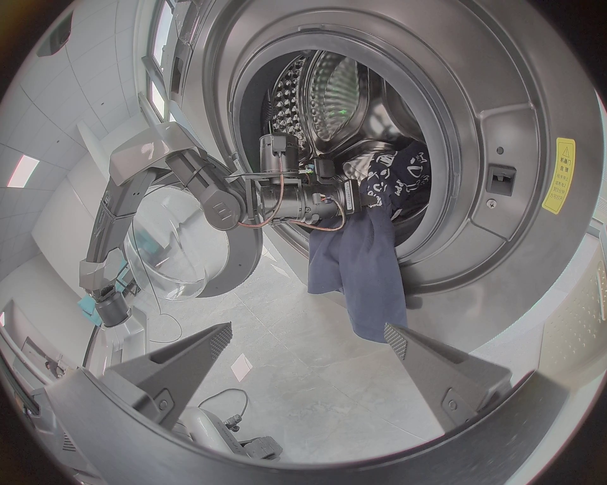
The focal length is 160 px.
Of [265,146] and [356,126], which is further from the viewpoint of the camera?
[356,126]

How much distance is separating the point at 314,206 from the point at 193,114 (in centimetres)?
33.3

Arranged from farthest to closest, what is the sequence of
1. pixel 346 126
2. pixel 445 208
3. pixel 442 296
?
1. pixel 346 126
2. pixel 442 296
3. pixel 445 208

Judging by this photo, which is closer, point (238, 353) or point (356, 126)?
point (356, 126)

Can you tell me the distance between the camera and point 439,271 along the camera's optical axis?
0.162 metres

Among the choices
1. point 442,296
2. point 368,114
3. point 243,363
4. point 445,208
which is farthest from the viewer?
point 243,363

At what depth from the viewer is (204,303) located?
886 mm

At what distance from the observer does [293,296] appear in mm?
663

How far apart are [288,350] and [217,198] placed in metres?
0.531

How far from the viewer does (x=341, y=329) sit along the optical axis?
481 millimetres

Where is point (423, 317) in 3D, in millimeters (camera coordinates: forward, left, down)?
(244, -219, 141)

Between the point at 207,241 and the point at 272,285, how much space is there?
46.8 cm

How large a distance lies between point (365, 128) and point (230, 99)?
0.313 metres

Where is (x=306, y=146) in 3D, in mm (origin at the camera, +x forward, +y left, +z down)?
(483, -5, -305)

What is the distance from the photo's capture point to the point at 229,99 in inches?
6.87

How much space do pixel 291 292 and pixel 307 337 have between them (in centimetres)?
21.4

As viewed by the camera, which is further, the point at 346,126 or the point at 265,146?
the point at 346,126

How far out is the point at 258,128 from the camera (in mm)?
237

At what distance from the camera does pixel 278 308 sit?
0.648 meters

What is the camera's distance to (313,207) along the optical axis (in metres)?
0.226

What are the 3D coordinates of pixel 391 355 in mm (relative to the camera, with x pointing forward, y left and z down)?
(361, -239, 316)

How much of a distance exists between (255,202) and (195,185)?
0.282 ft

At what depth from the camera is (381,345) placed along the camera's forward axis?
1.291 ft
